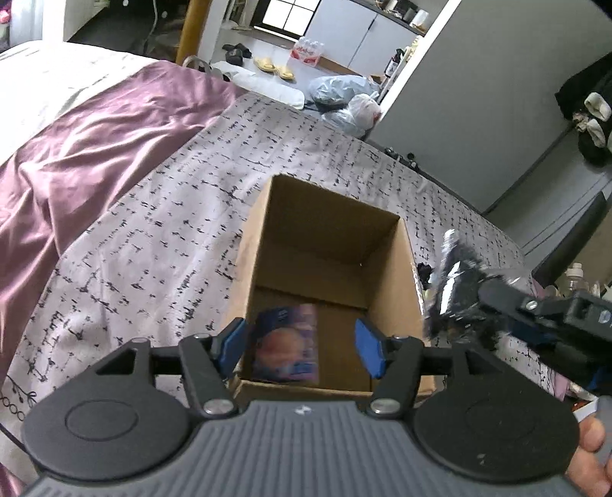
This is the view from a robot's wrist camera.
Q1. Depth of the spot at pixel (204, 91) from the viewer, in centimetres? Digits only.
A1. 47.3

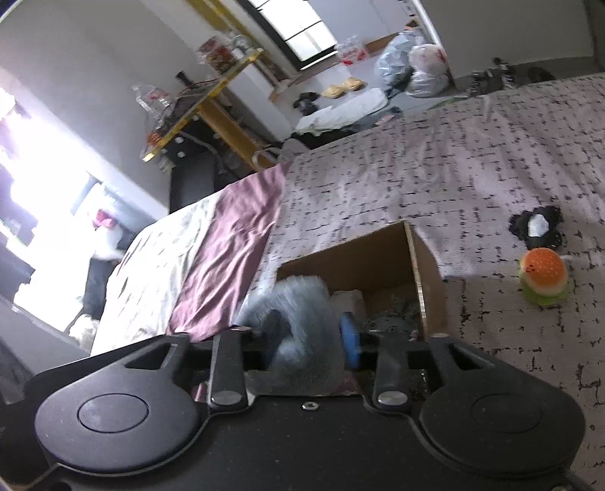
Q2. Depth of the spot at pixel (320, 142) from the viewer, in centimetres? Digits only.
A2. 130.3

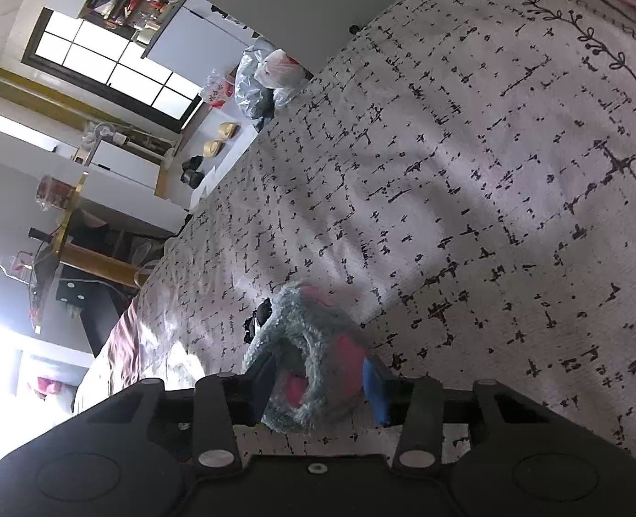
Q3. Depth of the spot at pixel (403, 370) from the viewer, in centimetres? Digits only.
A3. 20.0

